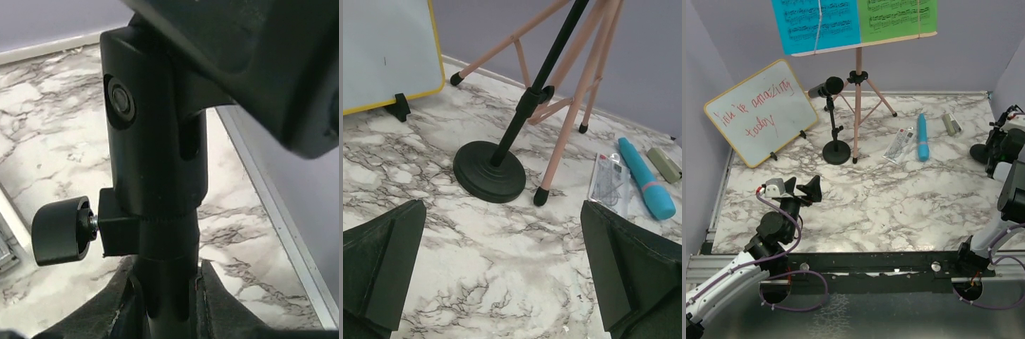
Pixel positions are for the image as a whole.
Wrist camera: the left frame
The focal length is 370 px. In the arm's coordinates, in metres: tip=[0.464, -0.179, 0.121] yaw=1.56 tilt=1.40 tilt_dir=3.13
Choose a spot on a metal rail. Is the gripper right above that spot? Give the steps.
Metal rail: at (280, 206)
Where the gripper would land: (173, 268)
Offset right in the image: about 0.075 m
Offset up in the image: about 0.094 m
Image right, in the arm's axes = (cos(yaw), sin(yaw)) = (cos(1.56), sin(1.56)) = (0.011, 1.000)
Image up, in the arm's axes = (-sin(yaw), cos(yaw)) = (-1.000, 0.011)
Move = offset right * image right + offset up * image up = 0.075 * (0.011, 1.000) + 0.094 * (-1.000, 0.011) = (-0.093, 0.076) m
Goal = tip + move = (0.464, -0.179) + (-0.093, 0.076) = (0.371, -0.103) m
Distance to move = sqrt((-0.093)^2 + 0.076^2) = 0.120 m
Lined up (within 0.02 m)? 0.120 >= 0.02, so no
